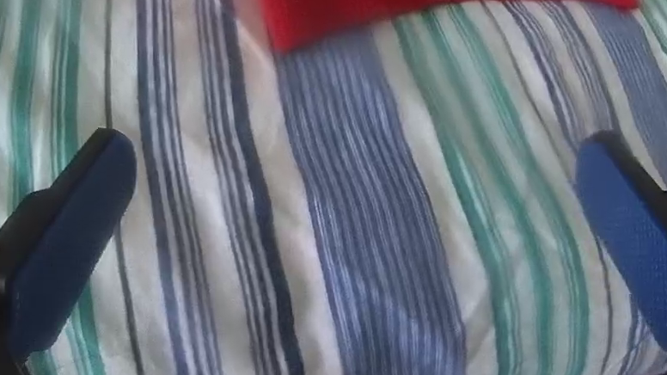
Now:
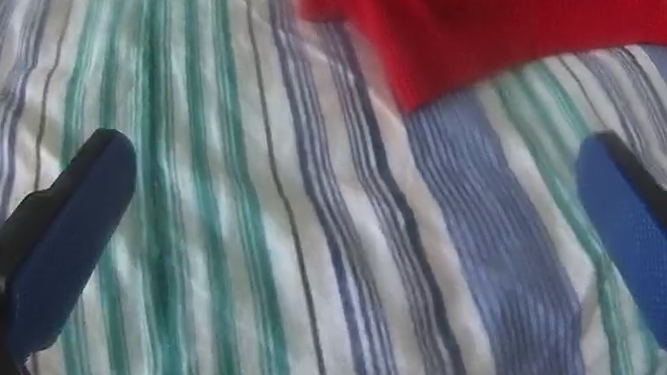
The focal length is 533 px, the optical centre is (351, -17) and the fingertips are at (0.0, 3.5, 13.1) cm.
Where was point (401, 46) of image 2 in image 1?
out of view
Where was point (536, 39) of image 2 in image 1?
out of view
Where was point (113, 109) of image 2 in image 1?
out of view
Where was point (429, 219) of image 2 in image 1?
[288, 197]
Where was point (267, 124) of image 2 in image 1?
[108, 54]
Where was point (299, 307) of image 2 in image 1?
[115, 297]
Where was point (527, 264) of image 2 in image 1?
[404, 269]
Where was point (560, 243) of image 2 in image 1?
[451, 243]
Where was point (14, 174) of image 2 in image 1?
out of view
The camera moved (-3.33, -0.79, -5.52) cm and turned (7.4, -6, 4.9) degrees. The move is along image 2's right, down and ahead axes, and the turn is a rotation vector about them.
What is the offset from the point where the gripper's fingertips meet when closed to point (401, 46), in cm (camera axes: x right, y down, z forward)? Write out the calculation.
In image 1: out of view, so can't triangulate
Depth by eye: about 28.6 cm
Right of the camera = (x - centre x) * depth / focal length = (401 - 351) * 28.6 / 533 = 2.7 cm
Down from the camera = (y - centre y) * depth / focal length = (46 - (-17)) * 28.6 / 533 = 3.4 cm
Offset = (right, down, depth) - fingertips = (2.7, 3.4, 28.6) - (0.0, 3.5, 13.1) = (2.7, -0.1, 15.5) cm
Would closing now pinch that exact spot? no
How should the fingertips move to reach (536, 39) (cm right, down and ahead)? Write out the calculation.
In image 1: out of view, so can't triangulate
Depth by eye: about 34.1 cm
Right of the camera: about 12.4 cm
Down from the camera: about 3.8 cm
Offset = (right, down, depth) - fingertips = (12.4, 3.8, 34.1) - (0.0, 3.5, 13.1) = (12.4, 0.3, 21.0) cm
Would closing now pinch that exact spot? no
